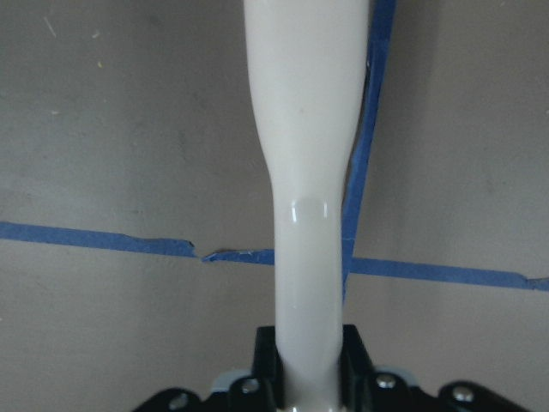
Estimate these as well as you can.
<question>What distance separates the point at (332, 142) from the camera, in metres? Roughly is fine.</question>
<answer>Approx. 0.13 metres.</answer>
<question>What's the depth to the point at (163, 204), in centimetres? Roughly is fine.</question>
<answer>Approx. 21 centimetres.</answer>
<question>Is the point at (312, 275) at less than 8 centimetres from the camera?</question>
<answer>No.</answer>
